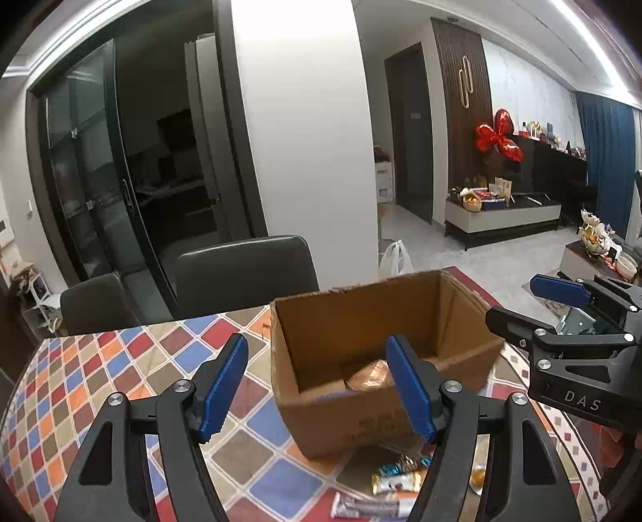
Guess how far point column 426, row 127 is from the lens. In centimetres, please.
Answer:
225.0 cm
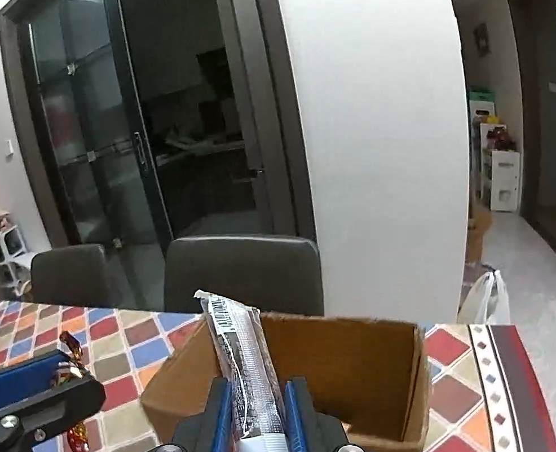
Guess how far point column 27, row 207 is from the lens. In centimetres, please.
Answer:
171.0 cm
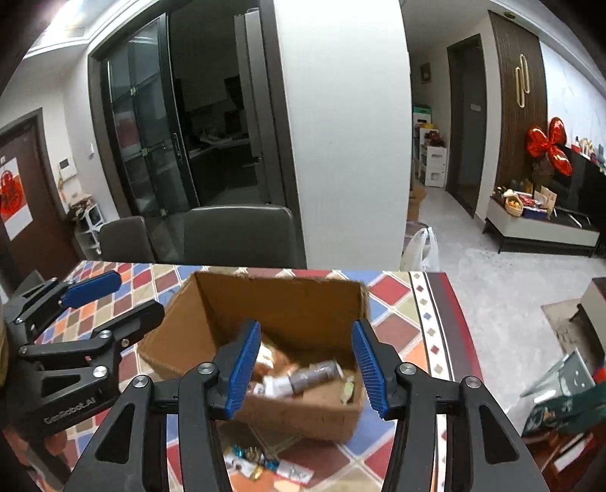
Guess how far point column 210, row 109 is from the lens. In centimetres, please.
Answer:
275.0 cm
